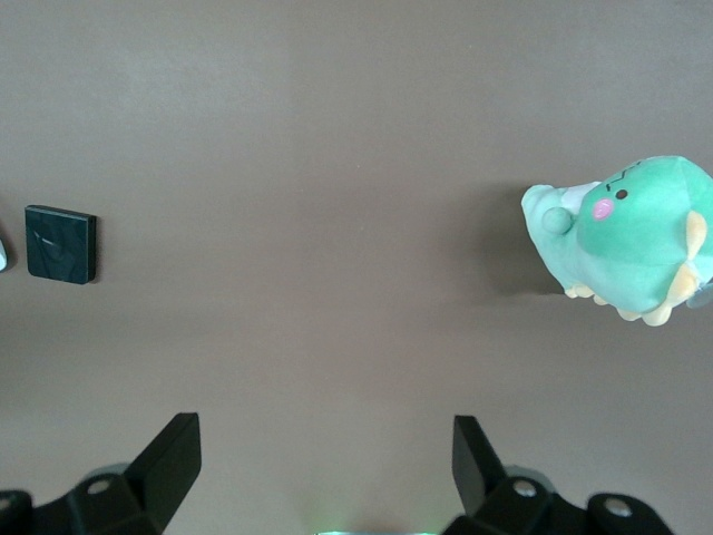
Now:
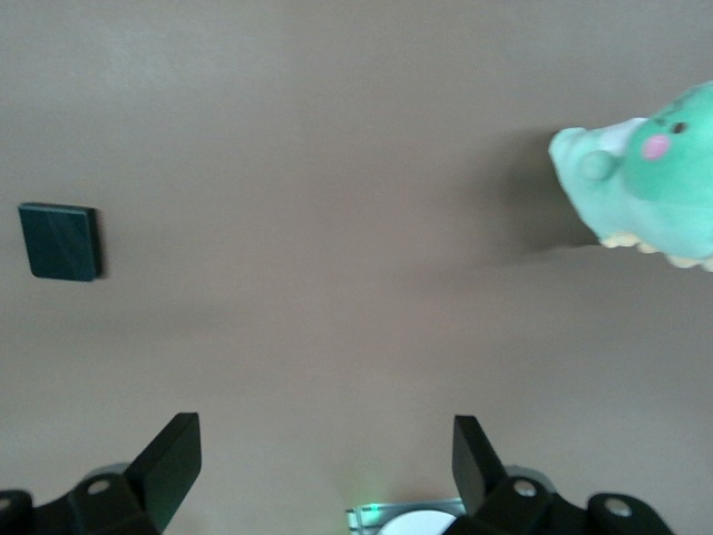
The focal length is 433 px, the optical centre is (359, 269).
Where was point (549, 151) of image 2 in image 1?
[521, 203]
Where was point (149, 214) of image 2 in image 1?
[147, 227]
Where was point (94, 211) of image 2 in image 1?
[95, 218]
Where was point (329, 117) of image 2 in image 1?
[321, 154]
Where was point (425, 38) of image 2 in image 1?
[413, 93]
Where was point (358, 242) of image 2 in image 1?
[338, 271]
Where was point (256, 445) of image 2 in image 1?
[223, 460]
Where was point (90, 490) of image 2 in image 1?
on the gripper
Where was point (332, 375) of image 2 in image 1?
[304, 396]
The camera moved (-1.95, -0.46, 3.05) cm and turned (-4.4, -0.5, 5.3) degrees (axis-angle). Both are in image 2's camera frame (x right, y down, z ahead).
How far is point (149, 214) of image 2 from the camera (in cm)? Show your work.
Same point in image 1: (147, 227)
Lens distortion: small
With the camera's turn undone = (147, 227) rotated by (4.4, 0.5, -5.3) degrees = (145, 213)
Shift in x = 145 - 149 = -4 px, too small to triangulate
Depth by eye ~ 47.3 cm
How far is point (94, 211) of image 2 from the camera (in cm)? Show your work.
Same point in image 1: (95, 218)
Lens distortion: small
With the camera's turn undone = (95, 218) rotated by (4.4, 0.5, -5.3) degrees = (92, 209)
Shift in x = 92 - 94 = -2 px, too small to triangulate
Depth by eye ~ 47.1 cm
